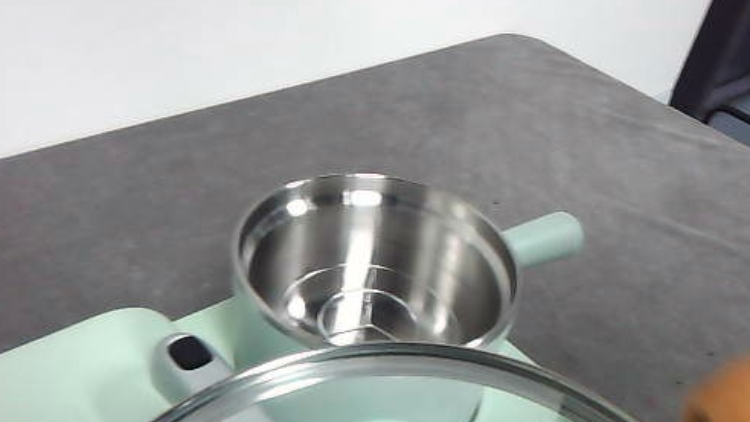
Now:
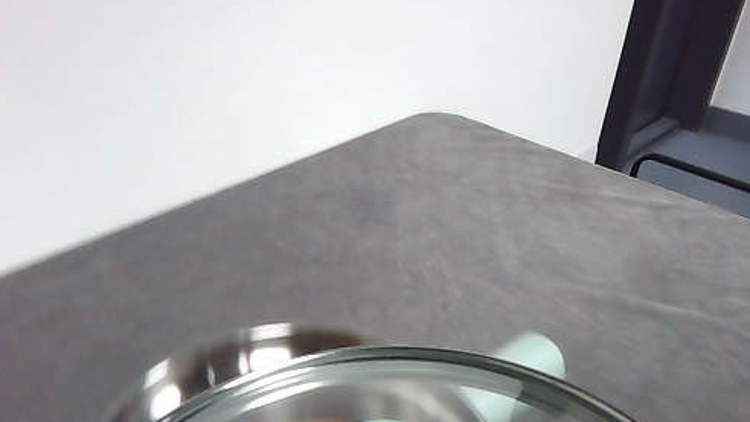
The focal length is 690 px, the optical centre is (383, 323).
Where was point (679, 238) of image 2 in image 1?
[717, 175]
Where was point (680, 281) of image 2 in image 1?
[708, 210]
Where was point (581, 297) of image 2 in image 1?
[616, 211]
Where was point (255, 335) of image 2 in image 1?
[352, 178]
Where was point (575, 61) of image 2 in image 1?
[661, 2]
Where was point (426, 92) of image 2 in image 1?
[511, 13]
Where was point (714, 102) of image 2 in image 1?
out of view
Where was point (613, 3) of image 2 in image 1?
out of view
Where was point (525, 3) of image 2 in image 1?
out of view
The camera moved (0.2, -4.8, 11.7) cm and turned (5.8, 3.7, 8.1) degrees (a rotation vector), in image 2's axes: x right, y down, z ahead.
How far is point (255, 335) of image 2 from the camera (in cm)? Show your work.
Same point in image 1: (352, 178)
Lens distortion: small
Without the rotation = (352, 178) rotated by (-5.8, -3.7, -8.1) degrees = (293, 258)
Parallax in y = 258 - 335 = -77 px
Pixels from centre = 258 - 323 = -65 px
Depth = (focal length × move down - pixels from centre × move ahead) / parallax = (690 × (-4.8) - (-65) × 11.7) / (-77) = (-3312 - (-760.5)) / (-77) = -2551.5 / (-77) = 33.1 cm
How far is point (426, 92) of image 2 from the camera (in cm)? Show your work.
Same point in image 1: (511, 13)
Lens distortion: small
Without the rotation = (511, 13) rotated by (-5.8, -3.7, -8.1) degrees = (424, 84)
Parallax in y = 84 - 92 = -8 px, too small to triangulate
Estimated depth ≈ 92.2 cm
